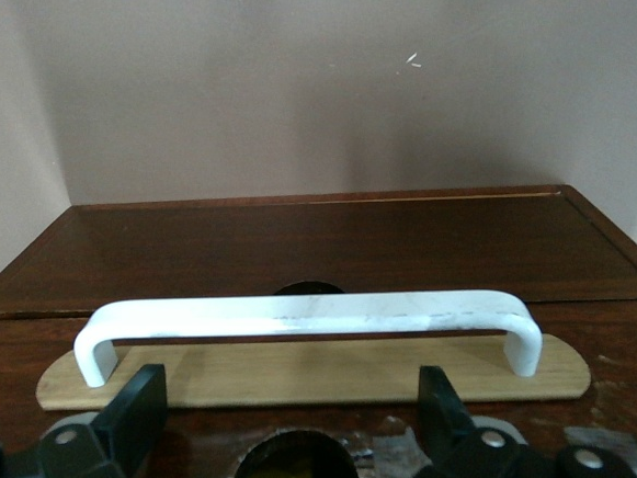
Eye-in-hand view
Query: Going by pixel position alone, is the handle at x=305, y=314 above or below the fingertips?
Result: above
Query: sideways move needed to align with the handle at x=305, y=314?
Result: 0.6 cm to the right
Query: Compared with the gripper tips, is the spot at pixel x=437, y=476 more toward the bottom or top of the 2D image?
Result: bottom
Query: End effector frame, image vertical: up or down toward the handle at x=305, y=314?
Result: up
